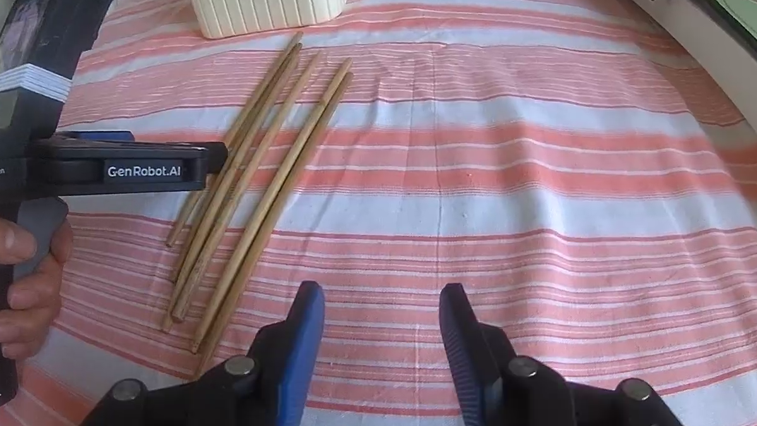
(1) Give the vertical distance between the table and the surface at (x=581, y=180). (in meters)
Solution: Its height is 0.000 m.
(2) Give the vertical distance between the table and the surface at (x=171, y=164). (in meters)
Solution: Its height is 0.051 m.
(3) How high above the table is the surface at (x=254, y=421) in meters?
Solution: It's 0.079 m up.
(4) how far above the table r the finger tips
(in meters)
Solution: The tips are 0.032 m up.
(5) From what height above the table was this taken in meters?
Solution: The camera is at 0.153 m.
